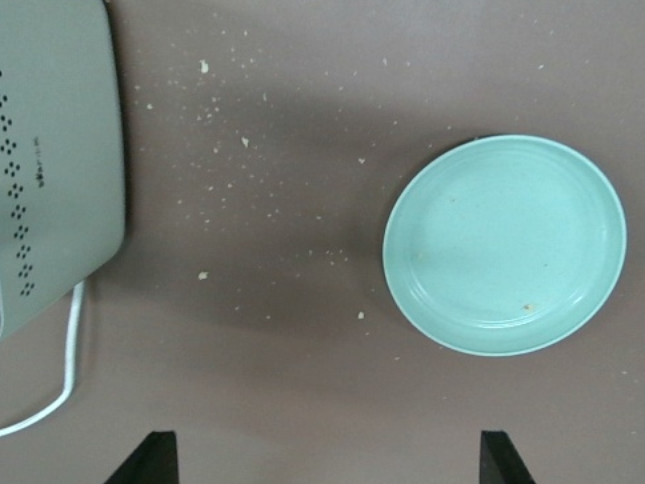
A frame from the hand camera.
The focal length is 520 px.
Which of these two is further from the camera: the mint-green plate near (505, 246), point (80, 396)? Reply in plain English.
Point (80, 396) sits farther back.
Which of these two is further from the camera: point (20, 202), point (152, 82)? Reply in plain English.
Point (152, 82) sits farther back.
Which of these two is further from the camera: point (137, 171), point (500, 106)? Reply in plain English.
Point (137, 171) sits farther back.
